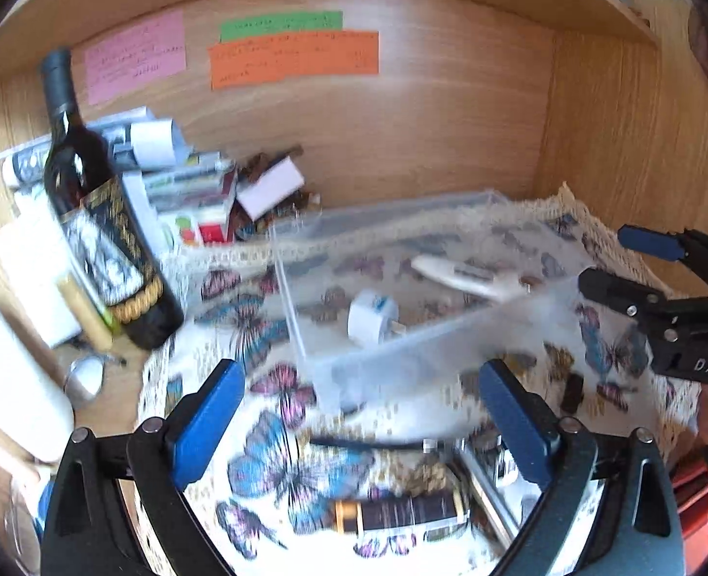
**Question:** i need the depth for the spot at (473,372)
I need it in m. Return JSON.
**Answer:** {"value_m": 0.219}

**Question:** How far back from the lens is the spot at (334,297) in m? Return JSON.
**Answer:** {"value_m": 0.291}

**Question:** Give the depth of the spot at (172,221) relative to the camera. I need it in m. Return JSON.
**Answer:** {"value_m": 0.248}

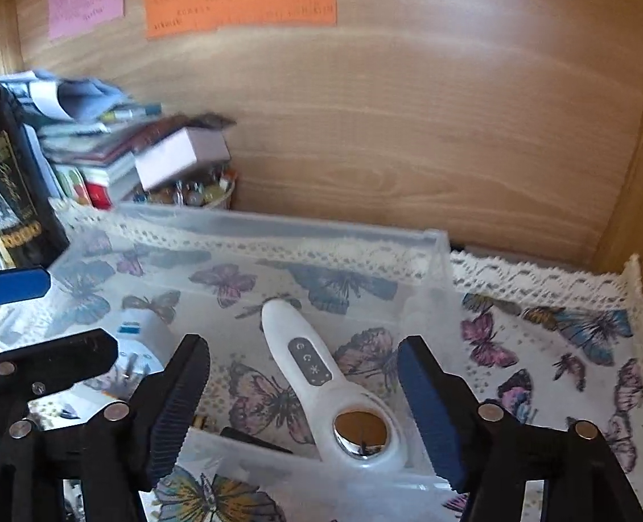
**Question:** i need the depth for the spot at (116,389)
I need it in m. Return JSON.
**Answer:** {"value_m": 0.199}

**Question:** How far back from the lens is the spot at (202,287) in m? Return JSON.
**Answer:** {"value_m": 0.284}

**Question:** Give the depth of the spot at (40,111) relative to the camera. I need it in m. Return JSON.
**Answer:** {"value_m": 0.240}

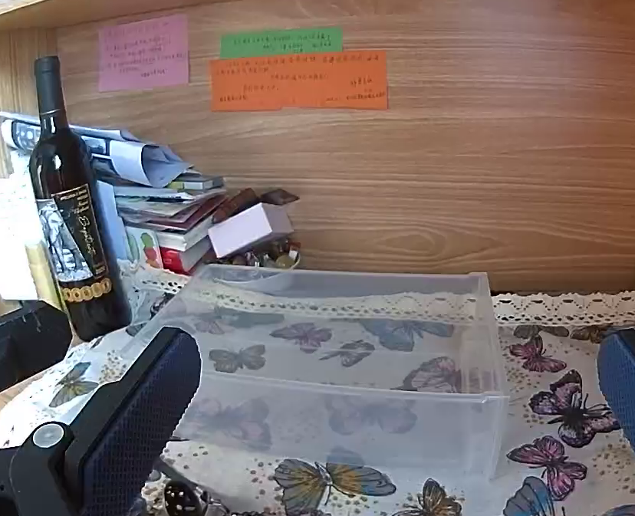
**Question:** i need the depth for the spot at (230,505)
I need it in m. Return JSON.
**Answer:** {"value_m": 0.277}

**Question:** How far back from the lens is the spot at (603,481) in m? Return JSON.
**Answer:** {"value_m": 0.244}

**Question:** Give the depth of the spot at (551,15) relative to the camera. I need it in m. Return JSON.
**Answer:** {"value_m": 0.384}

